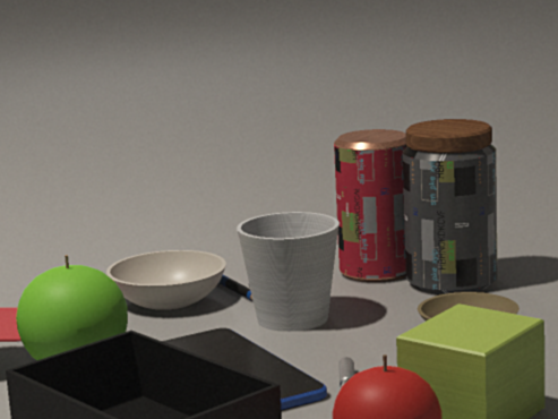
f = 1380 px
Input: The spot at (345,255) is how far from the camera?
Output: 119 cm
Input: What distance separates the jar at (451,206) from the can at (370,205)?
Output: 8 cm
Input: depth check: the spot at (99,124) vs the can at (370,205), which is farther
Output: the spot at (99,124)
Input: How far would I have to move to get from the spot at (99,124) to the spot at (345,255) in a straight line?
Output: 86 cm
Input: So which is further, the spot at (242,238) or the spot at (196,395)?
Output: the spot at (242,238)
